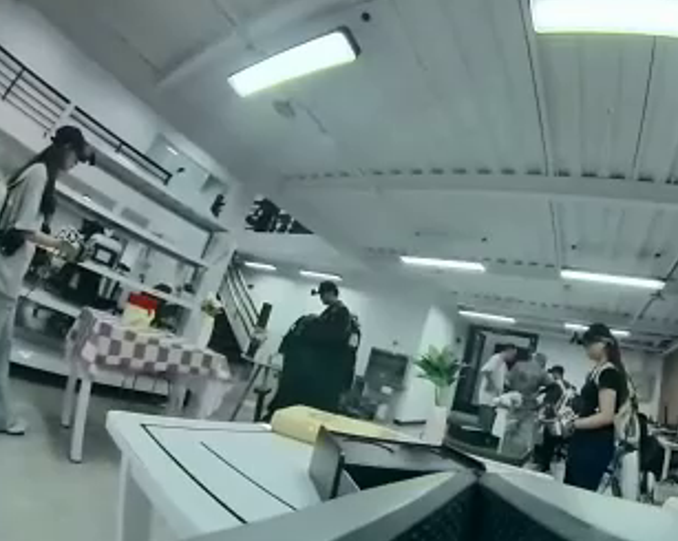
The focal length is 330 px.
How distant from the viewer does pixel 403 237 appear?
500.1cm

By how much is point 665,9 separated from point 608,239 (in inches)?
112.96

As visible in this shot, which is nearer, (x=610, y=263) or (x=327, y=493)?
(x=327, y=493)

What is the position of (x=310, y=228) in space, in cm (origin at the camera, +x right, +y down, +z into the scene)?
(-42.0, -60.3, 511.0)

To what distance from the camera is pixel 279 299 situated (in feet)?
19.755

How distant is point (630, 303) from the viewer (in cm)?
341.1

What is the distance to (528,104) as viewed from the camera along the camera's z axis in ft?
6.499

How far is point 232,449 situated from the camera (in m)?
0.559

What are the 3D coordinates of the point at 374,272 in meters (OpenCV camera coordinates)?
(0.570, 0.033, 5.653)

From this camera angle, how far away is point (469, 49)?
1.849m

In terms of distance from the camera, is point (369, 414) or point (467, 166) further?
point (369, 414)

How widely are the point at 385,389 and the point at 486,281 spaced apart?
234.5 centimetres

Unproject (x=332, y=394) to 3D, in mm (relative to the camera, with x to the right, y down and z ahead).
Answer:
(-80, 863, 2368)

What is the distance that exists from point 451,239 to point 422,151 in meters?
1.796

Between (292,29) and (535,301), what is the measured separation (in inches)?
174.75

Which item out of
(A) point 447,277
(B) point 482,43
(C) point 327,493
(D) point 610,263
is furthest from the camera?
(A) point 447,277

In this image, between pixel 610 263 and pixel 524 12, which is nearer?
pixel 524 12

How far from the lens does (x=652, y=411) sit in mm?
3127

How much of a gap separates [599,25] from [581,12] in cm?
10.2

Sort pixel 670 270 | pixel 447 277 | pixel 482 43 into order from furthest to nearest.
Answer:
pixel 447 277
pixel 670 270
pixel 482 43

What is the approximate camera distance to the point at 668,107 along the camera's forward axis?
4.296ft

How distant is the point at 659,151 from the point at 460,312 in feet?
12.160

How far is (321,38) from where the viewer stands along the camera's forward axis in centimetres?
185.6
